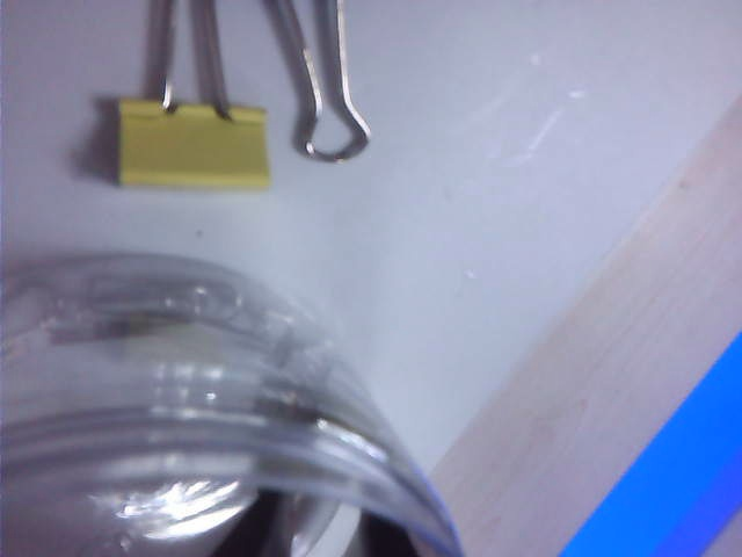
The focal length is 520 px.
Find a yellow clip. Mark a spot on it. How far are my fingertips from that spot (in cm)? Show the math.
Where the fingertips would meet: pixel (329, 491), depth ≈ 9.5 cm
Yellow clip: pixel (189, 145), depth ≈ 9.6 cm
Forward = object depth - fingertip depth = 9.6 - 9.5 = 0.1 cm
Right of the fingertips ≈ -2.6 cm
Down from the fingertips ≈ -6.2 cm
Distance = √(forward² + right² + down²) = √(0.1² + (-2.6)² + (-6.2)²) = 6.7 cm
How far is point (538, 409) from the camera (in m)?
0.232
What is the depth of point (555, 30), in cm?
12.2
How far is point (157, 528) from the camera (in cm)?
14.0
